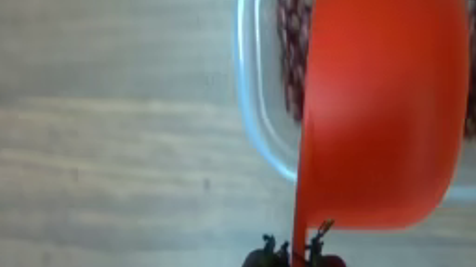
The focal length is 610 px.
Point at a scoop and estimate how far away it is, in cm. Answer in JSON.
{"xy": [387, 45], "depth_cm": 10.1}
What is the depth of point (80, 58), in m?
0.328
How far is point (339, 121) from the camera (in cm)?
9.9
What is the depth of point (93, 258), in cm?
35.0
